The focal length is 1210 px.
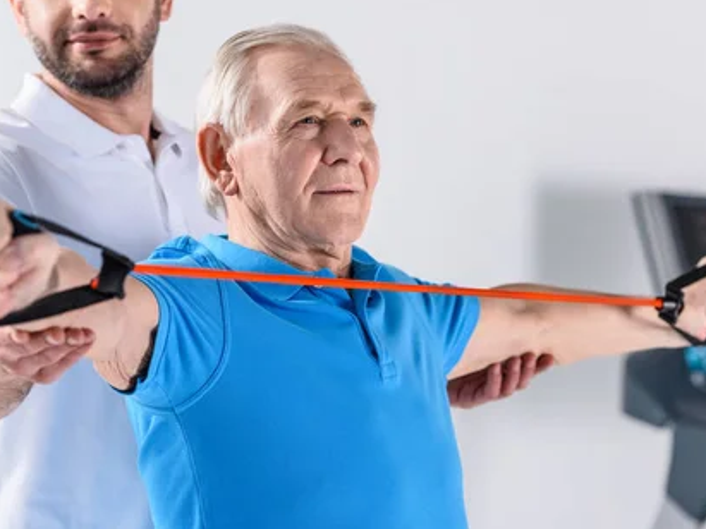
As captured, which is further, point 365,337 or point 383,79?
point 383,79

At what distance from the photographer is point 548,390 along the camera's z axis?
138 inches

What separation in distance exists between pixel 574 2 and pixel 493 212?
0.64 m

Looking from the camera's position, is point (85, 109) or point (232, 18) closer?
point (85, 109)

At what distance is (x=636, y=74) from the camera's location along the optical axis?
357 cm

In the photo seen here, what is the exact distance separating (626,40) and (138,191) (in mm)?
2130

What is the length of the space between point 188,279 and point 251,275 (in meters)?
0.14

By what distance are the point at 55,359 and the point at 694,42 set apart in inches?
116

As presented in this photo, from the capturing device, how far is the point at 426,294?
5.87ft

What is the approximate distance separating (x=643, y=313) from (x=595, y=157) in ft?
5.14

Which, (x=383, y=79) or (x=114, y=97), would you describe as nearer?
(x=114, y=97)

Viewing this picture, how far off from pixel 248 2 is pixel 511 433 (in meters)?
1.44

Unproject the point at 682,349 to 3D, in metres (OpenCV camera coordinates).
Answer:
(0.87, 0.22, 3.19)

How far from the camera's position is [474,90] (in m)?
3.19

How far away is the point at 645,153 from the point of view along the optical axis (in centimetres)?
363

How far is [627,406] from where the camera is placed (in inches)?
123

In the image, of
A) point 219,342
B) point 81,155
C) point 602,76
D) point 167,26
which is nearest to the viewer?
point 219,342

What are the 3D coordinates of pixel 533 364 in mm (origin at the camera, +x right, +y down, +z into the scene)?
(291, 162, 1957)

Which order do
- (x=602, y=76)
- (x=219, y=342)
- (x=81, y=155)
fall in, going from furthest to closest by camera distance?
(x=602, y=76)
(x=81, y=155)
(x=219, y=342)

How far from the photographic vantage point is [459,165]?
10.4 feet

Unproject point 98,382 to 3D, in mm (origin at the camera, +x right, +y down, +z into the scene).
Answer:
(-358, 166, 1703)

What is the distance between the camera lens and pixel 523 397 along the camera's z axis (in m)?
3.44

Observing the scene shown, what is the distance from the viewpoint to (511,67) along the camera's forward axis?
3.26 metres
